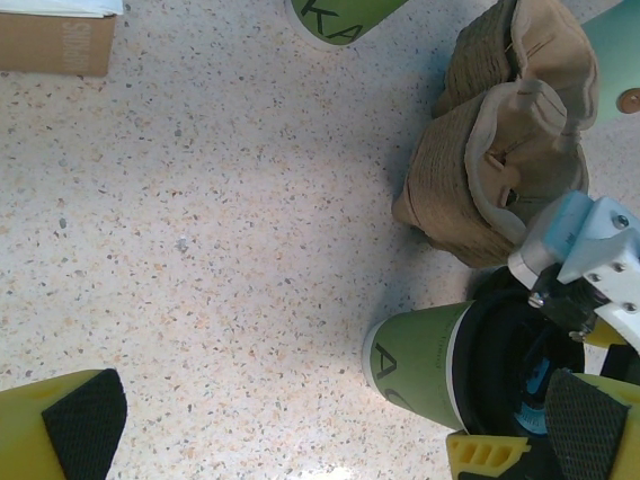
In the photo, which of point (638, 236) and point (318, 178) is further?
point (318, 178)

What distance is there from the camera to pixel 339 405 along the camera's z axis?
0.301m

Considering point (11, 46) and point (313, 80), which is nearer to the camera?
point (11, 46)

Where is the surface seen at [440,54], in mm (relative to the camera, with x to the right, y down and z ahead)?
(113, -175, 407)

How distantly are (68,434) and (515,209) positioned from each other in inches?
12.13

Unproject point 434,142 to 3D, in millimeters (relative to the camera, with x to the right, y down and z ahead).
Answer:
(77, -66, 294)

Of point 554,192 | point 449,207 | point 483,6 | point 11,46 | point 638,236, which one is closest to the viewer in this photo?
point 638,236

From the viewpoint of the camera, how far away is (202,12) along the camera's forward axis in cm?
29.6

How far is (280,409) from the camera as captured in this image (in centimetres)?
28.0

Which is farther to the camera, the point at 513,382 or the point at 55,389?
the point at 513,382

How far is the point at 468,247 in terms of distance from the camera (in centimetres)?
29.3

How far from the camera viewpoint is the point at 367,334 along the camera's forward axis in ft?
1.050

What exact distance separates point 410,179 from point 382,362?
124 millimetres

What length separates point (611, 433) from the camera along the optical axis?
7.2cm

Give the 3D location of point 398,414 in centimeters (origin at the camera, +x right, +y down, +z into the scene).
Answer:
(5.8, 12.8, 32.3)

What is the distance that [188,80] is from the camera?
284 mm

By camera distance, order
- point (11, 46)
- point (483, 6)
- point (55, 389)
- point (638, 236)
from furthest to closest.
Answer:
point (483, 6) → point (11, 46) → point (638, 236) → point (55, 389)

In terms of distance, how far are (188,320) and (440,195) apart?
17.2 centimetres

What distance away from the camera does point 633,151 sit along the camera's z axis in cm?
56.5

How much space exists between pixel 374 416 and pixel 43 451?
10.73 inches

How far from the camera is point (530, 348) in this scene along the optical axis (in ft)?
0.737

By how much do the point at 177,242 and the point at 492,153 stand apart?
23.1cm

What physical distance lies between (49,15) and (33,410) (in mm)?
195
